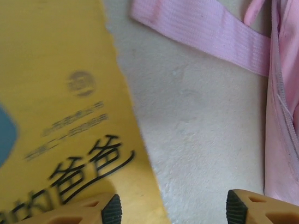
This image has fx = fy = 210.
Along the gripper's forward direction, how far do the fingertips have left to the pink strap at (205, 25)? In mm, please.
~61 mm
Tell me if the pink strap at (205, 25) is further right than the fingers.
Yes
